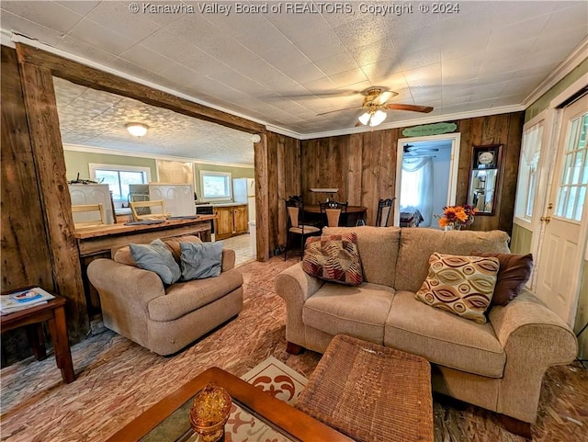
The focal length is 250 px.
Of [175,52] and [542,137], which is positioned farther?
[542,137]

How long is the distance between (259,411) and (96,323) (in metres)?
2.22

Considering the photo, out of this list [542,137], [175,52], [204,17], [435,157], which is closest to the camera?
[204,17]

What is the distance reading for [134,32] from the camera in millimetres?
1739

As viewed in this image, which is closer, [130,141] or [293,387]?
[293,387]

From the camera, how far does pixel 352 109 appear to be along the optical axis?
11.5 ft

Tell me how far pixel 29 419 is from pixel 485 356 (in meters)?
2.58

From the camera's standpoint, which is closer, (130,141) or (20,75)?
(20,75)

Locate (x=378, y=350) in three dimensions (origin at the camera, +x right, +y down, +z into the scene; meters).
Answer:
(0.47, 0.73, 1.38)

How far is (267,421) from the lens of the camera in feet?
3.03

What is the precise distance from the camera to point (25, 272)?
6.18 ft

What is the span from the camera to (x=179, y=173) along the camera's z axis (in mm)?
6723

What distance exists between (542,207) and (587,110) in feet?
3.26

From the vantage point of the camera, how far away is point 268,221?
4.38 metres

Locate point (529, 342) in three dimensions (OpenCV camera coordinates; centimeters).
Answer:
(117, 60, 122)

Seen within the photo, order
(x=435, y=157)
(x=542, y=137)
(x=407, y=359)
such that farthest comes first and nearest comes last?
(x=435, y=157)
(x=542, y=137)
(x=407, y=359)

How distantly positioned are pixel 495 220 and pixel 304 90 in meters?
3.37

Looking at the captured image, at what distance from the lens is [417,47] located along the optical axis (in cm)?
196

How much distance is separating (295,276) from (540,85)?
3.43 m

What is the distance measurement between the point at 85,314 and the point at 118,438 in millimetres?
1840

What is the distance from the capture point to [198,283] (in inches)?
84.8

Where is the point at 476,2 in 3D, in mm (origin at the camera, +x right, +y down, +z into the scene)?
(1108, -1329, 1489)

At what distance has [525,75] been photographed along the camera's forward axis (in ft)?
8.20
